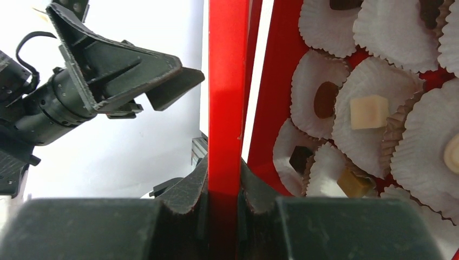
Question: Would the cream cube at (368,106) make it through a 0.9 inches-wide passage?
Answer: No

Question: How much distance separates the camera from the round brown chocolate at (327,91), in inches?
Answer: About 10.4 inches

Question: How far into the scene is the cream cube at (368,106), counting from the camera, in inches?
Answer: About 8.4 inches

